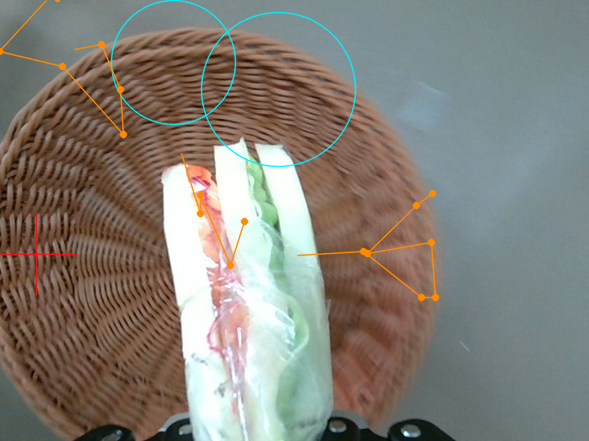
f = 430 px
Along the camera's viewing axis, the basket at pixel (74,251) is 31.8 centimeters out.
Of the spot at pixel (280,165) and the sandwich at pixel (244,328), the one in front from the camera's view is the sandwich at pixel (244,328).
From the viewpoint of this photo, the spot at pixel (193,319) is 12.3 centimeters away.
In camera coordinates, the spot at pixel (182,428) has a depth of 11.2 centimeters.
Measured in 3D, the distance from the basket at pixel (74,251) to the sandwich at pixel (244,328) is 25.0 centimeters.
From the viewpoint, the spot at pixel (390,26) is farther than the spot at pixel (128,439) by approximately 19.5 centimeters.
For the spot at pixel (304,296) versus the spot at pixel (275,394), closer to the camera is the spot at pixel (275,394).
